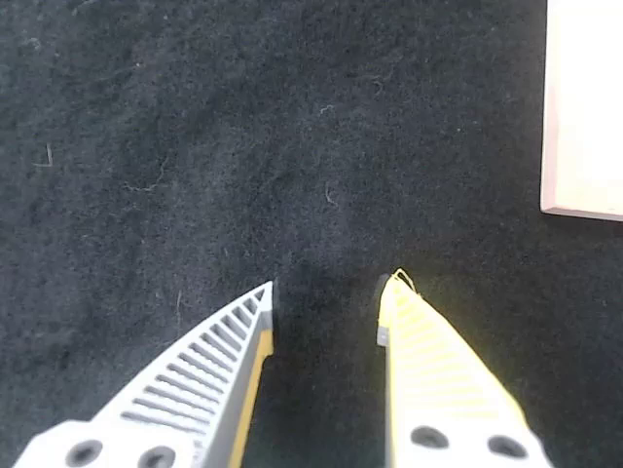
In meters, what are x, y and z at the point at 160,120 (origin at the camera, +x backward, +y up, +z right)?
(-0.137, 0.033, -0.043)

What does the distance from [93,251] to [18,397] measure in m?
0.05

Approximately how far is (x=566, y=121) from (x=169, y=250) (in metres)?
0.13

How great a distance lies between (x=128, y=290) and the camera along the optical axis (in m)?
0.13

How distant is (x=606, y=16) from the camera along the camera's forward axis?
14.6cm

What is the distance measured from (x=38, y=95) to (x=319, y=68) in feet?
0.28

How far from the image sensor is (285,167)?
0.448 ft

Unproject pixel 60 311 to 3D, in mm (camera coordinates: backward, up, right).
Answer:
(-129, -24, -70)

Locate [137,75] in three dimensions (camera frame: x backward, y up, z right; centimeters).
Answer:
(-13.8, 4.7, -5.1)

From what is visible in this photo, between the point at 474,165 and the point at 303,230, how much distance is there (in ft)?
0.19

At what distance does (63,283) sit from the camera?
0.13m

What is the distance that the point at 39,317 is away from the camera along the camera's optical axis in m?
0.13

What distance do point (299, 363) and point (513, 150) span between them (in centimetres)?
9.4

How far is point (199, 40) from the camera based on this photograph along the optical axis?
0.459ft

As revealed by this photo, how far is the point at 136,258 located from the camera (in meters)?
0.13

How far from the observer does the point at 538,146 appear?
14.1cm

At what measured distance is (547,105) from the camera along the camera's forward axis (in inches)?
5.54

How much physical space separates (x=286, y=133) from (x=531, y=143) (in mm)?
78
